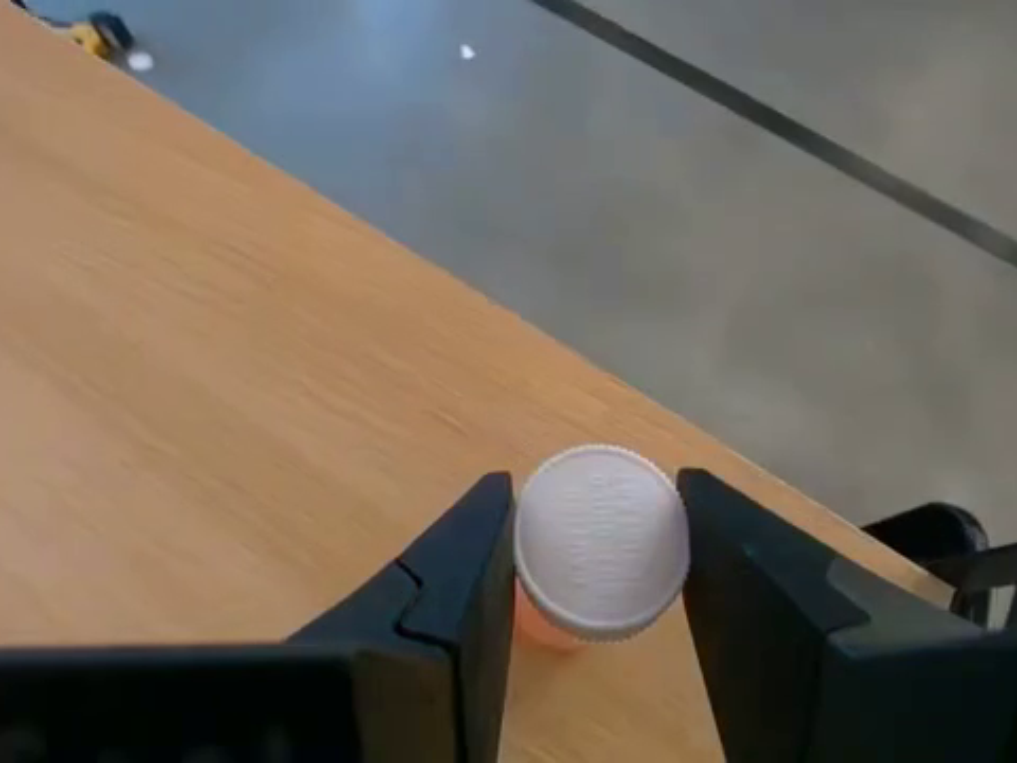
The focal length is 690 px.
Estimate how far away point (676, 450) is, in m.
0.177
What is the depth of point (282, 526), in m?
0.156
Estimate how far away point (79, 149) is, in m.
0.189
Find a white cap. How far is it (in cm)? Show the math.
Pixel: (600, 539)
Edges: (598, 443), (604, 640)
Span in pixels = √((604 − 598)² + (640 − 443)²) = 197 px
Physical span ≈ 2.8 cm
Distance = focal length × physical span / span in pixels = 690 × 2.8 / 197 = 9.8 cm
